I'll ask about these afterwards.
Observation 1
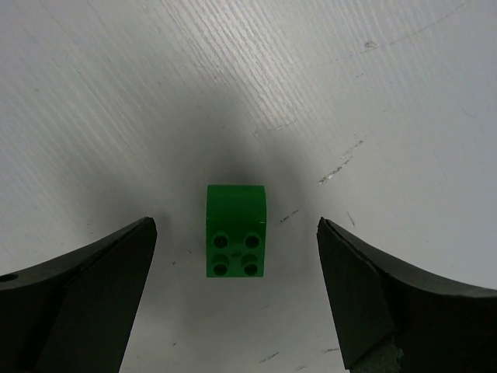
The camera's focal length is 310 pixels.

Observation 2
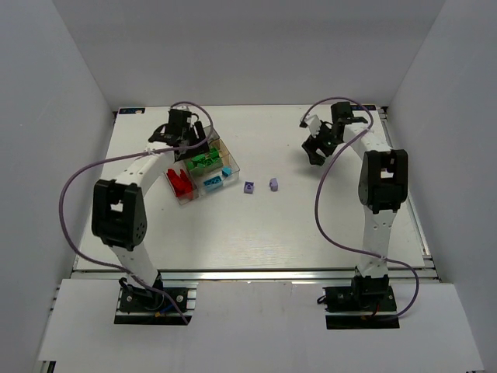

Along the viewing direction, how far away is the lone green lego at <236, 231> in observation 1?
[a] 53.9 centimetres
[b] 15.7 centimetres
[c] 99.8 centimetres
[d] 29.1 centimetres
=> [b]
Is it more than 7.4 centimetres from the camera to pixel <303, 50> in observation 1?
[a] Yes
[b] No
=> [a]
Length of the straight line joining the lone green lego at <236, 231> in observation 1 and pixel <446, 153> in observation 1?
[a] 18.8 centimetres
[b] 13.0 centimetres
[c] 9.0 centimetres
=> [b]
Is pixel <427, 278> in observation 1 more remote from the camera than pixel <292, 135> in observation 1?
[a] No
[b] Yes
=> [a]
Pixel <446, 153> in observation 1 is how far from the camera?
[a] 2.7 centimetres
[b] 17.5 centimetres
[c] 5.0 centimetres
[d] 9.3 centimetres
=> [b]
